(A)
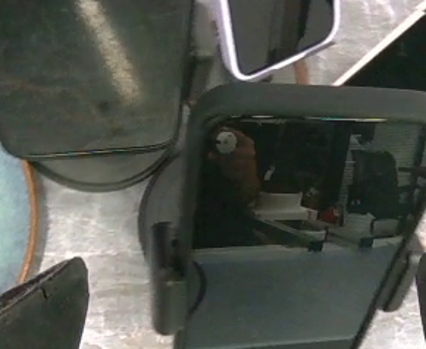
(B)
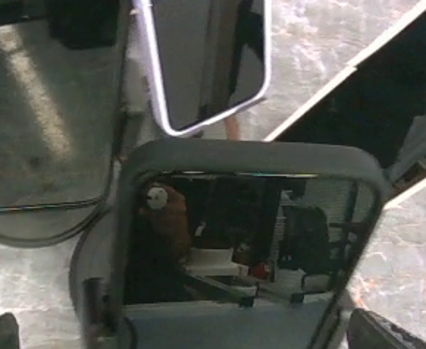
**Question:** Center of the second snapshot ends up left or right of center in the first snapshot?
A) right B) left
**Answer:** A

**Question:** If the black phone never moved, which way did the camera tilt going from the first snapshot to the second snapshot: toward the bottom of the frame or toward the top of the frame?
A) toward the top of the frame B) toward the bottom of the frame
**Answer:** A

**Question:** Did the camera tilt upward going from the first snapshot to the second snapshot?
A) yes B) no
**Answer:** A

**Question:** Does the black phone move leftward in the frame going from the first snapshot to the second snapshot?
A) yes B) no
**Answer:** A

